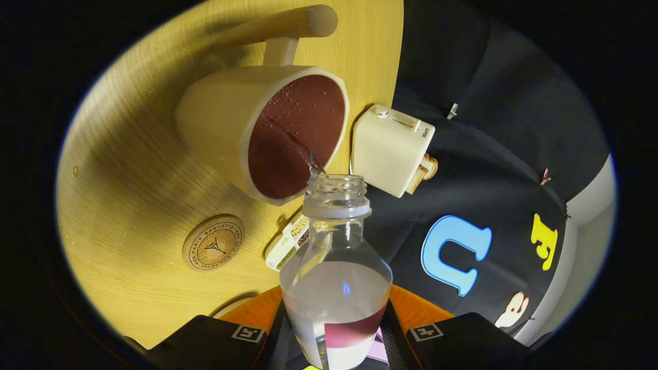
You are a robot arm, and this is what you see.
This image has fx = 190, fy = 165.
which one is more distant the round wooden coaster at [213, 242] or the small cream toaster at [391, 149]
Probably the small cream toaster.
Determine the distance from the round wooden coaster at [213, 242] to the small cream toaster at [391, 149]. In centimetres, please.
About 35.4 centimetres.
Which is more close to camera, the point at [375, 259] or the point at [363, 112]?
The point at [375, 259] is the nearer one.
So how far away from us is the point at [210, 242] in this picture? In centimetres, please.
It's roughly 17.5 centimetres from the lens.
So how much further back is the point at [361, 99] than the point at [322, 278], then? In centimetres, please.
31.5 centimetres more distance.
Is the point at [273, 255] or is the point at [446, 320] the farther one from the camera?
The point at [273, 255] sits farther back.
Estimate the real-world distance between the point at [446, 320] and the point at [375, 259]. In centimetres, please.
That's roughly 5.5 centimetres.
